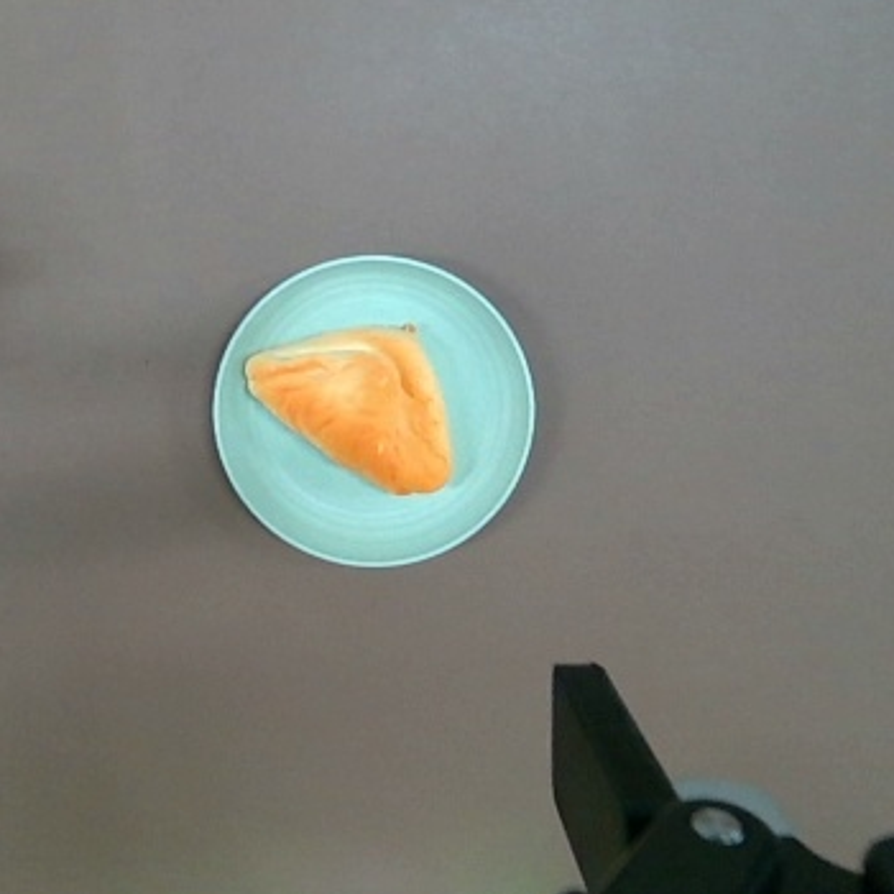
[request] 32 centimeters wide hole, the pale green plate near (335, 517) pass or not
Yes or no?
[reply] yes
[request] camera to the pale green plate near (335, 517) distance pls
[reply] The pale green plate near (335, 517) sits about 639 millimeters away.
